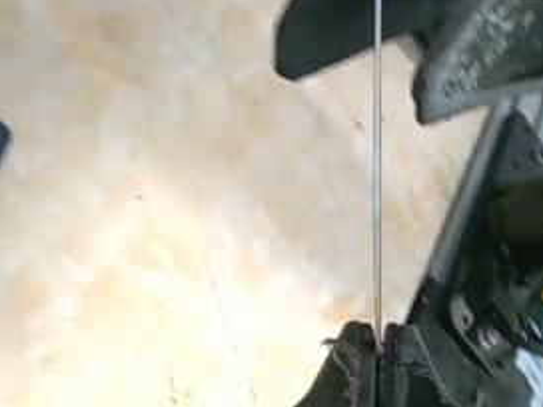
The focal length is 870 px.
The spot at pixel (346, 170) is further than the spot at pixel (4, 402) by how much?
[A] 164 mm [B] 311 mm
[A]
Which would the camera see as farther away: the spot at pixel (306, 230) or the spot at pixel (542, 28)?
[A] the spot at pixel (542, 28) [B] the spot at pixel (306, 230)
[B]
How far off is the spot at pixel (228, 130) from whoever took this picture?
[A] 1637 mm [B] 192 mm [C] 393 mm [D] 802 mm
[C]
